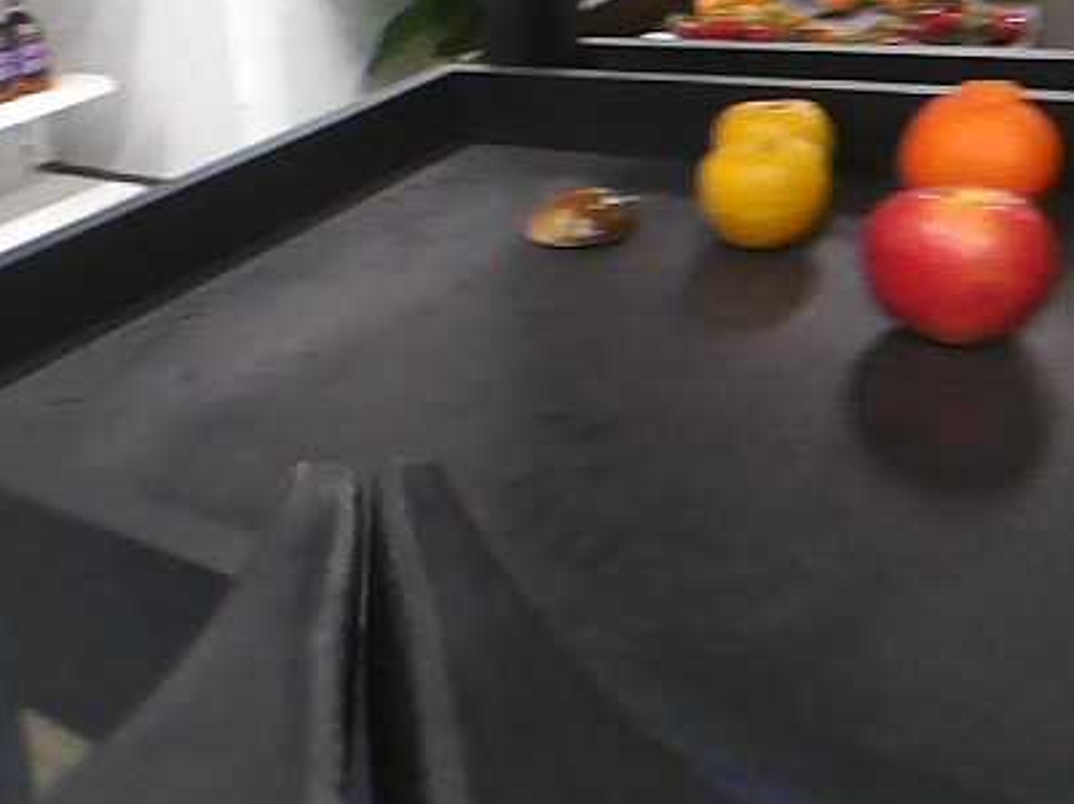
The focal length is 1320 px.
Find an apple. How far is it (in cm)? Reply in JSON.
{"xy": [960, 261], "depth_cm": 71.8}
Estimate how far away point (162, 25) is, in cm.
292.4
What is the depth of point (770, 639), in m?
0.535
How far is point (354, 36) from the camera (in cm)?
301.9
